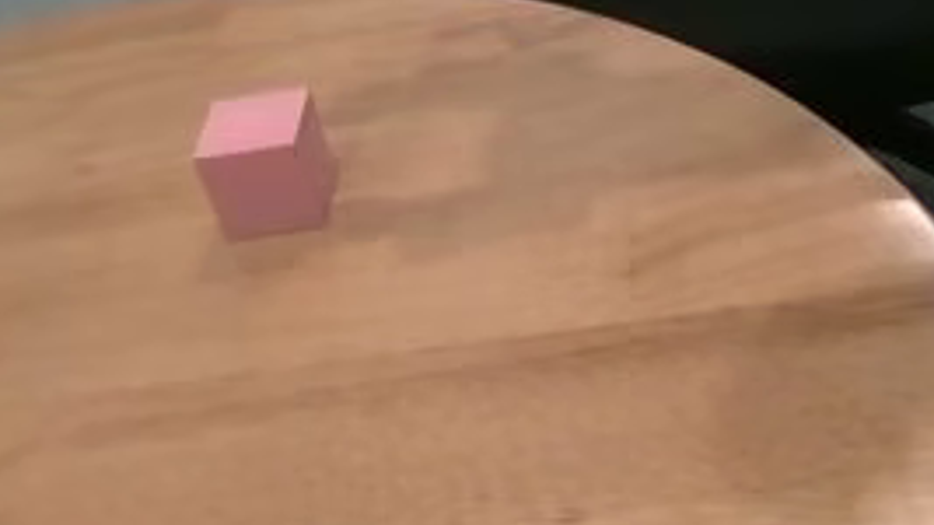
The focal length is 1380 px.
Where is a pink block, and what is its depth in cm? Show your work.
Location: (264, 159)
Edge pixels: (252, 97), (277, 232)
Size in pixels = sqrt((277 - 252)^2 + (232 - 97)^2) = 137 px
Physical size ≈ 3.9 cm
Depth = focal length * physical size / size in pixels = 1380 * 3.9 / 137 = 39.3 cm
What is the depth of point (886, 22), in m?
1.037
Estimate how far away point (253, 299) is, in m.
0.381
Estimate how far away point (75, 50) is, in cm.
52.1
